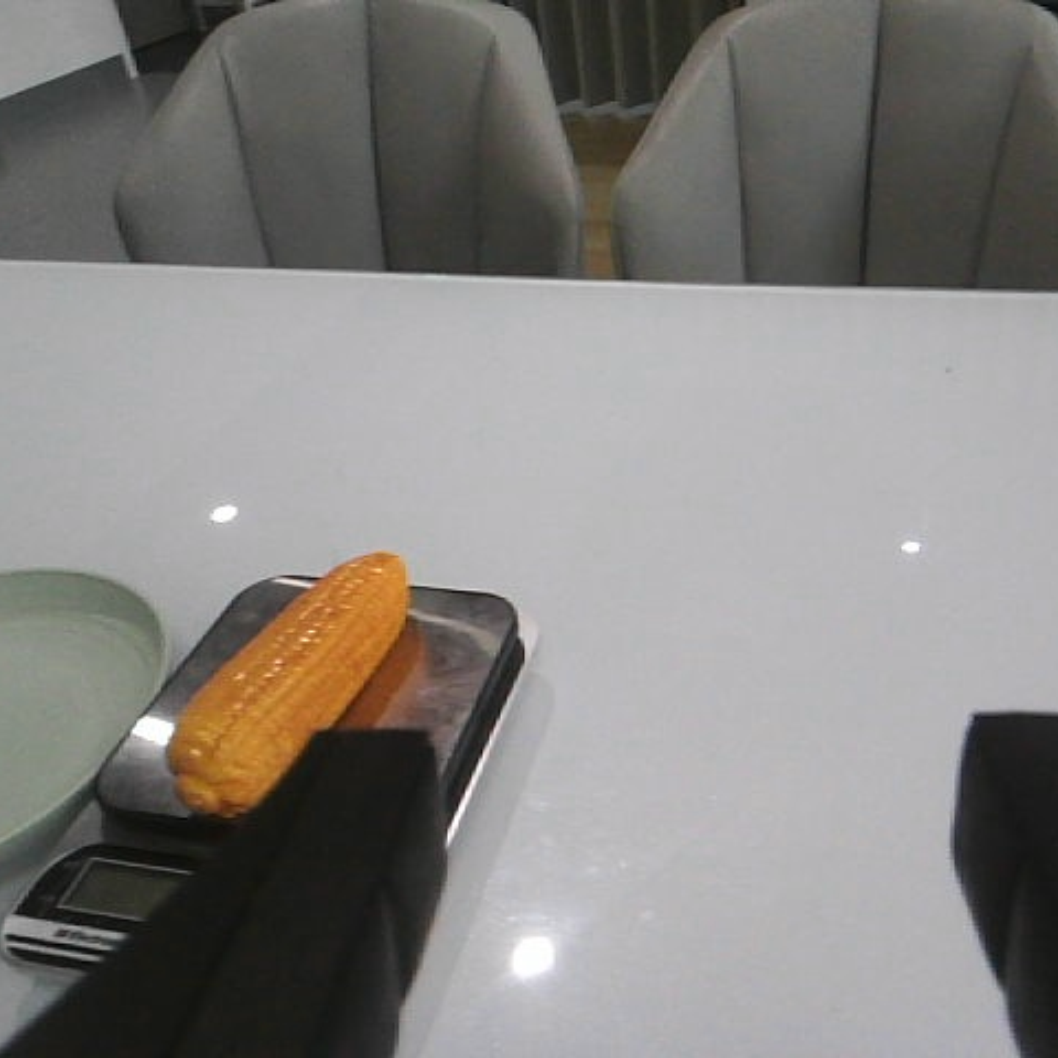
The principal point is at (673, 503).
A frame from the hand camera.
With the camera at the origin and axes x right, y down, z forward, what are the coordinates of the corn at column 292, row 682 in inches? (-5.6, 2.6, 16.0)
